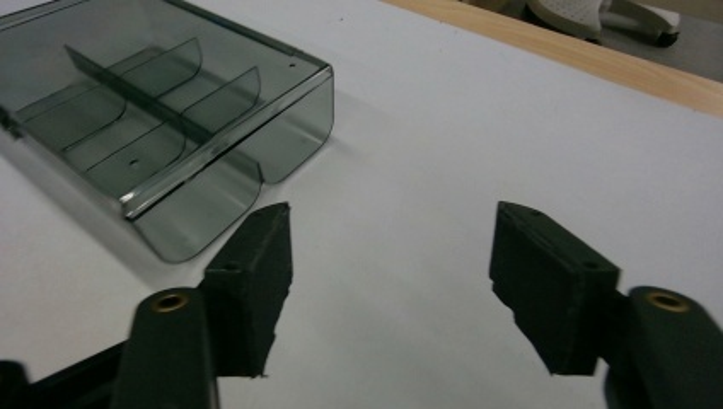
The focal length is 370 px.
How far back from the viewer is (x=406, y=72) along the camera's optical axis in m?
0.274

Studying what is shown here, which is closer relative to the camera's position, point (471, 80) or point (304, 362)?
point (304, 362)

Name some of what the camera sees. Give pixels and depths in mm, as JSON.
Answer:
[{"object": "box", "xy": [162, 128], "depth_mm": 229}]

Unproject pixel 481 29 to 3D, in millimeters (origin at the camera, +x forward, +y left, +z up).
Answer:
(356, -118, 170)

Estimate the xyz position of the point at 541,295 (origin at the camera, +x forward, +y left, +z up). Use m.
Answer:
(0.078, -0.038, -0.019)

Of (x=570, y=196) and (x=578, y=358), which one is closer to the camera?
(x=578, y=358)

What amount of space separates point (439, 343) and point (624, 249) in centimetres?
11.0

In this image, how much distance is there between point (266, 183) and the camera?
195 mm

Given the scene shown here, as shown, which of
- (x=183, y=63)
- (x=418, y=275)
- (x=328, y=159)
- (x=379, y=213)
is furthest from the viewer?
(x=183, y=63)

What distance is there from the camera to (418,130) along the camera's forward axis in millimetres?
234

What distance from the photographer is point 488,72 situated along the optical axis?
0.276 m

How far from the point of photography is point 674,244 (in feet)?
0.609

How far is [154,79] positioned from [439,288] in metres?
0.238

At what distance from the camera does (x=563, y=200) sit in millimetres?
202

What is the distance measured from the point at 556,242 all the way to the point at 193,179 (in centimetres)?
12.9

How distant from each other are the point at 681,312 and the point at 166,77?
0.296 meters

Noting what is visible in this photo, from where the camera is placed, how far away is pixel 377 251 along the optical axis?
0.587ft

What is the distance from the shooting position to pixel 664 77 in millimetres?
315
